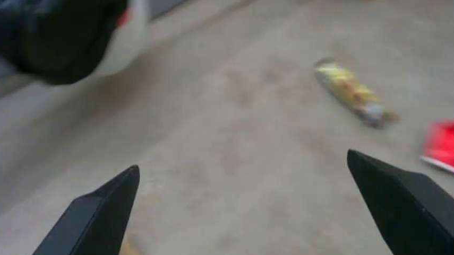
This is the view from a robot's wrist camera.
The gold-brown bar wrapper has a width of 3 inches.
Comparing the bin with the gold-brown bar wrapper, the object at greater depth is the gold-brown bar wrapper.
